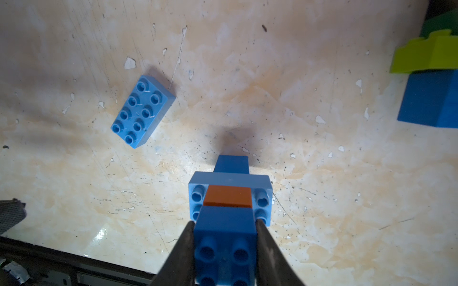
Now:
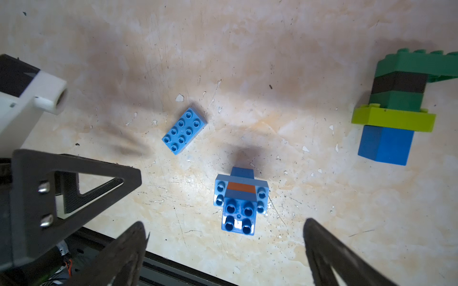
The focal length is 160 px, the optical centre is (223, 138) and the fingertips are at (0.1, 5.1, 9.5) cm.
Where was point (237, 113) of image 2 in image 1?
[217, 77]
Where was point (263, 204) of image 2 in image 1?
[265, 213]
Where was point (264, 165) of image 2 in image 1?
[262, 148]
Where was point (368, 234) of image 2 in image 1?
[405, 224]
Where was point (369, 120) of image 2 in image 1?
[431, 61]
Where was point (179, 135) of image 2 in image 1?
[134, 119]
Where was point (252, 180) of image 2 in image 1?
[247, 176]
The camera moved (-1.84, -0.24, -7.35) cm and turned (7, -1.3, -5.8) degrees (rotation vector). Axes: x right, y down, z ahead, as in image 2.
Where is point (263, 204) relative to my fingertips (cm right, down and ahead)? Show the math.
In image 1: (265, 213)
Lens distortion: small
Without the rotation = (265, 213) rotated by (-7, 1.3, 5.8) degrees = (263, 243)
Disparity in y = 243 - 204 = 39 px
Pixels from centre = 243 - 138 = 105 px
Depth = (focal length * move down - pixels from centre * move ahead) / disparity = (160 * (-0.24) - 105 * (-7.35)) / 39 = (-38.4 - (-771.75)) / 39 = 733.35 / 39 = 18.8 cm
Right of the camera ~ 4.7 cm
Down from the camera ~ 7.3 cm
From the fingertips = (right, down, depth) - fingertips = (4.7, 7.3, 18.8) - (0.1, 5.1, 9.5) = (4.6, 2.2, 9.3) cm
Would closing now pinch that exact spot? no
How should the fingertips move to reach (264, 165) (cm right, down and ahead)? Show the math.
In image 1: (262, 148)
Lens distortion: small
Without the rotation = (262, 148) rotated by (-7, 1.3, 5.8) degrees = (264, 172)
Disparity in y = 172 - 165 = 7 px, too small to triangulate
Depth by eye ~ 24.0 cm
Right of the camera ~ 6.1 cm
Down from the camera ~ 3.8 cm
From the fingertips = (right, down, depth) - fingertips = (6.1, 3.8, 24.0) - (0.1, 5.1, 9.5) = (6.0, -1.3, 14.5) cm
Would closing now pinch that exact spot? no
